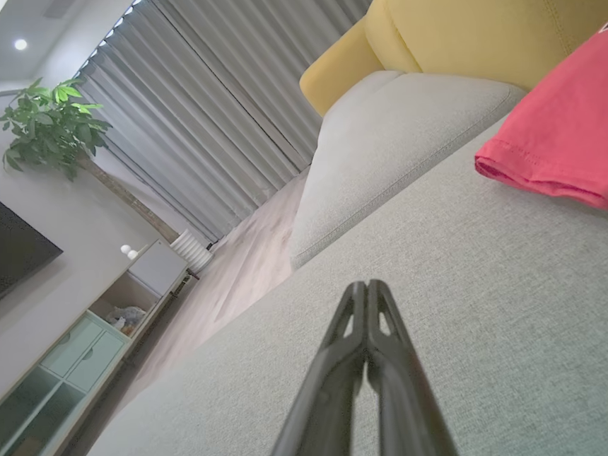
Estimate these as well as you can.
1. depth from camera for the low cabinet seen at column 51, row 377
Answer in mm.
1936 millimetres
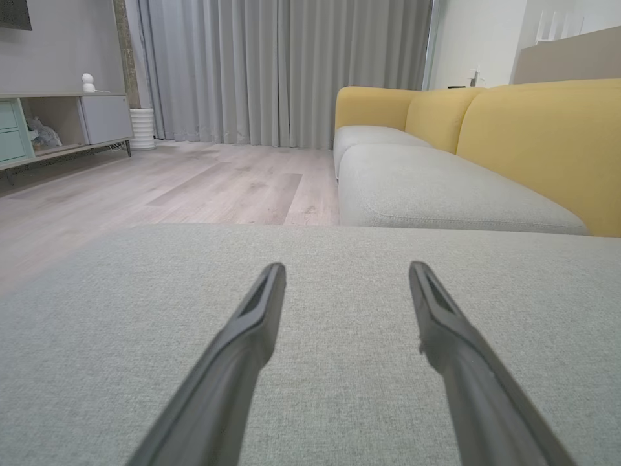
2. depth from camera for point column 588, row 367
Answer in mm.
210 millimetres
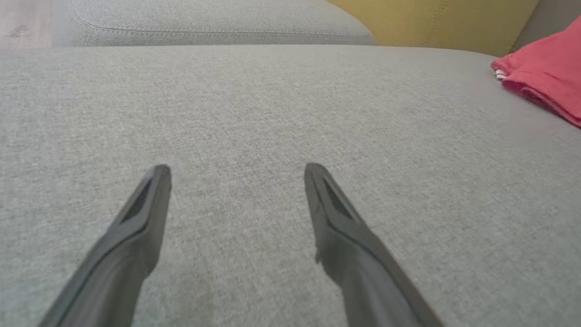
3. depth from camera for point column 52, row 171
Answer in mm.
119 millimetres
